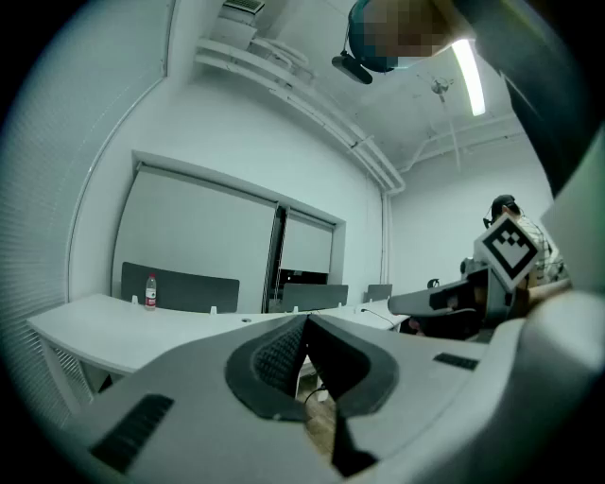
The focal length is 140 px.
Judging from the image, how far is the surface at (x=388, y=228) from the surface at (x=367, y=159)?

1.31 metres

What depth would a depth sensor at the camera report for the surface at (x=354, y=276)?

1.80 metres

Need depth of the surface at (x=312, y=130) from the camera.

1.65 metres

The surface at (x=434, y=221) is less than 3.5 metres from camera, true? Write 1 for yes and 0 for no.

1

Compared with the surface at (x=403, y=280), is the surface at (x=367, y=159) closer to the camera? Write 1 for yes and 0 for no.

1

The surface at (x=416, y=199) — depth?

2.28 metres

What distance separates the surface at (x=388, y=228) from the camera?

2.47 metres

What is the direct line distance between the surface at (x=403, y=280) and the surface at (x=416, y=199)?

1.55 metres

